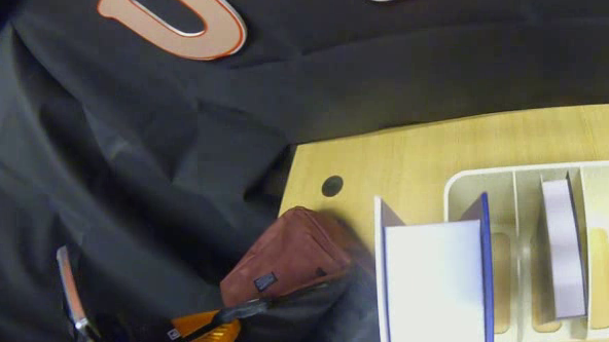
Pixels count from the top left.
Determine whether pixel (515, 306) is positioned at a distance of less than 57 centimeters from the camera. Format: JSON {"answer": true}
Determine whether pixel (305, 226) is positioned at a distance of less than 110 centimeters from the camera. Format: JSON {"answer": true}
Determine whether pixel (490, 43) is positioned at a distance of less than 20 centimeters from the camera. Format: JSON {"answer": false}
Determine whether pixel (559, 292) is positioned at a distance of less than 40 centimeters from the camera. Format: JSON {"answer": true}
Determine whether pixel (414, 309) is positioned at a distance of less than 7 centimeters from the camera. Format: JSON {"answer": false}
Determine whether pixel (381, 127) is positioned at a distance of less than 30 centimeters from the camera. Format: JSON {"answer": false}
